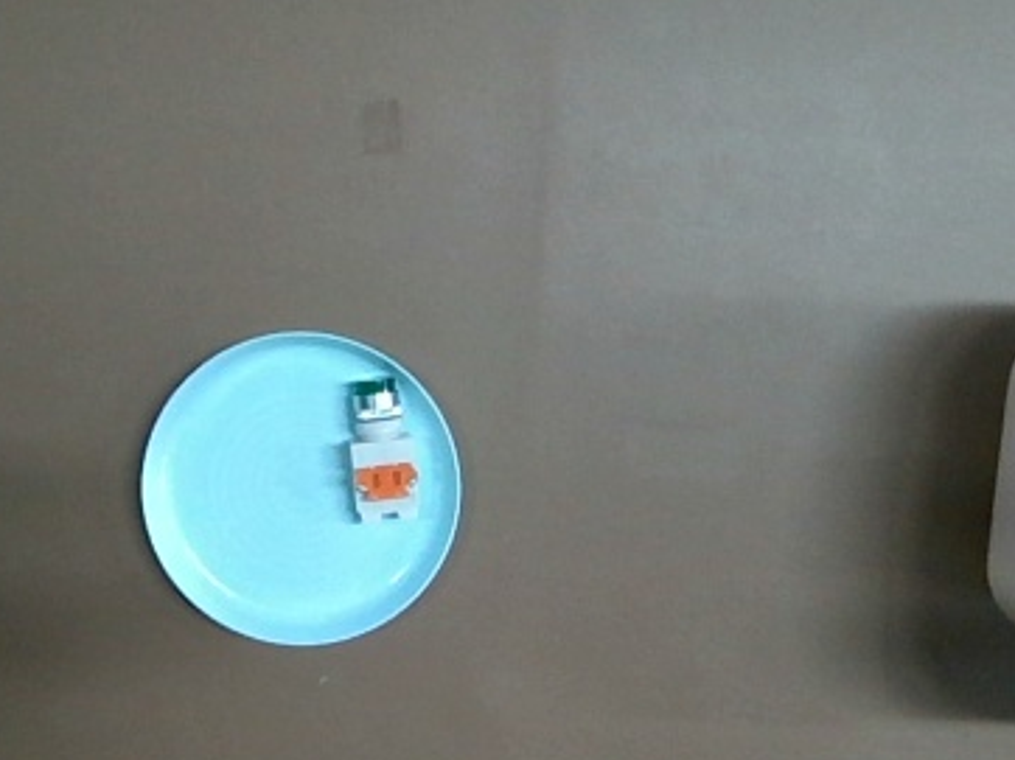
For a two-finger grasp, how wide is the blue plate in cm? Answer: 18.6 cm
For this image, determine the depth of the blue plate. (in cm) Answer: 64.4 cm
